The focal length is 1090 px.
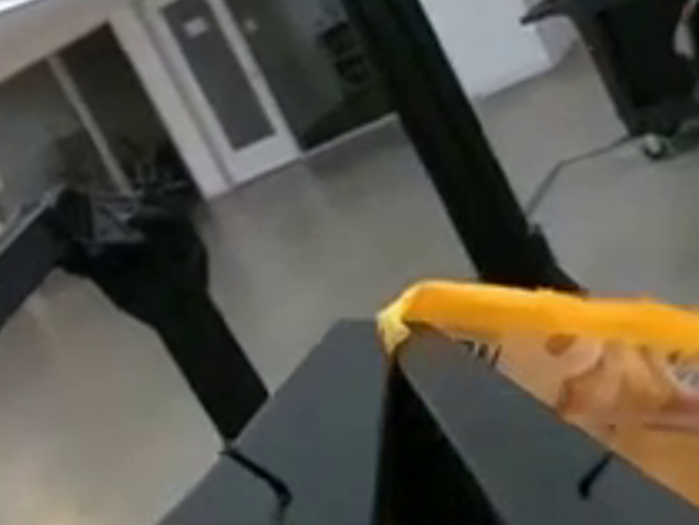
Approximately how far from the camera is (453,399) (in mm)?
87

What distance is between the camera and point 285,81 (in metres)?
5.641

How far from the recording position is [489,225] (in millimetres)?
685

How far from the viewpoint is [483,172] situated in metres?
0.680

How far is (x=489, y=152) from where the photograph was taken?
68.5 cm

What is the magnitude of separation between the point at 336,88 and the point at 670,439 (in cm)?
566.6

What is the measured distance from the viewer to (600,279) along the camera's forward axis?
3.626 meters

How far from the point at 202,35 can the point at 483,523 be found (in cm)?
563.3

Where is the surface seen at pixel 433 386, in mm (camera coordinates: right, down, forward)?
(7, 10, 90)

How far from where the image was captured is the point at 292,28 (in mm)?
5621

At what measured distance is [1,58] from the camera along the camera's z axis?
17.446 ft

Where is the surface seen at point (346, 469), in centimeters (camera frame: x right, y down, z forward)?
(0.0, 1.4, 7.4)

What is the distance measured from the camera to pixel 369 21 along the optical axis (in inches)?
25.93

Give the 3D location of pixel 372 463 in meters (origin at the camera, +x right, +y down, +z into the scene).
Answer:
(0.001, 0.014, 0.075)
